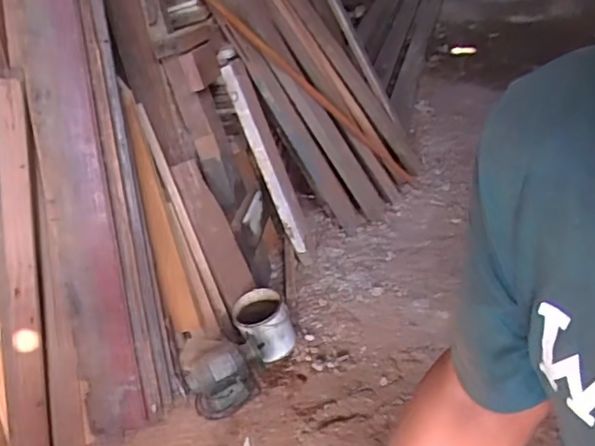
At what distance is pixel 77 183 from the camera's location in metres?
1.56

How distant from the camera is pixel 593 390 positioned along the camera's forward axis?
27.0 cm

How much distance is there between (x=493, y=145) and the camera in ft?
0.89

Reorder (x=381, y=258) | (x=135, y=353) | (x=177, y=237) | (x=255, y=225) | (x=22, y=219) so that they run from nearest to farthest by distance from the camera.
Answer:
(x=22, y=219) < (x=135, y=353) < (x=177, y=237) < (x=255, y=225) < (x=381, y=258)

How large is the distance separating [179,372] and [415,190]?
143.2cm

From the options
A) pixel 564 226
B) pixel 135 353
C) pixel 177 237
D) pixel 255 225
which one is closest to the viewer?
pixel 564 226

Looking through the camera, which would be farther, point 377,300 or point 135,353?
point 377,300

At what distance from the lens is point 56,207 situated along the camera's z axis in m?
1.55

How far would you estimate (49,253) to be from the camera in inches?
61.85

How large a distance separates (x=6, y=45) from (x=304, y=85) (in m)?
1.14

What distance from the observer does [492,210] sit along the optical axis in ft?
0.91

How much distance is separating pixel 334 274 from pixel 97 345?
990 millimetres

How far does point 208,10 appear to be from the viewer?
2.12 meters

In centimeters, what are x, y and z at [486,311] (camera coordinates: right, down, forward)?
(11.8, 5.5, 34.2)

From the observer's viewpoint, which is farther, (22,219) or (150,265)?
(150,265)

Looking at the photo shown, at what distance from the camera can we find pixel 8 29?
1.54 meters

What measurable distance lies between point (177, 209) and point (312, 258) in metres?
0.70

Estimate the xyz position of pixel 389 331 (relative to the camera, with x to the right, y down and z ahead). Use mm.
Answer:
(328, 386, 1958)

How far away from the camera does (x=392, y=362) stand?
185.2 centimetres

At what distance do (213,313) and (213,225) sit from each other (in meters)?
0.32

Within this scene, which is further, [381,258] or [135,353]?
[381,258]

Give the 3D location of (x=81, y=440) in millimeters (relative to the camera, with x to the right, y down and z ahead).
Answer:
(-678, 682, 1719)

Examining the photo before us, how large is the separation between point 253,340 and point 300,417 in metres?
0.29
